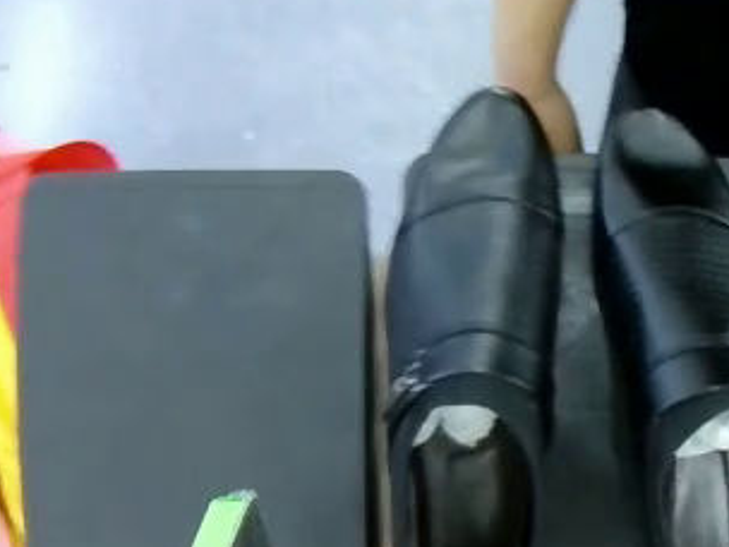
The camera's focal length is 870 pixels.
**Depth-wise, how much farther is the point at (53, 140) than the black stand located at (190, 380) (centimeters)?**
around 124.8 centimeters

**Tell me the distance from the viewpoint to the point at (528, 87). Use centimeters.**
around 60.7 centimeters

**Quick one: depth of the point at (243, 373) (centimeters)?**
around 47.7 centimeters

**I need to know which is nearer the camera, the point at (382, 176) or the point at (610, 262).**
the point at (610, 262)

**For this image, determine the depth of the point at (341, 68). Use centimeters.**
around 167.6 centimeters

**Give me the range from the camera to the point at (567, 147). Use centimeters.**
around 61.6 centimeters

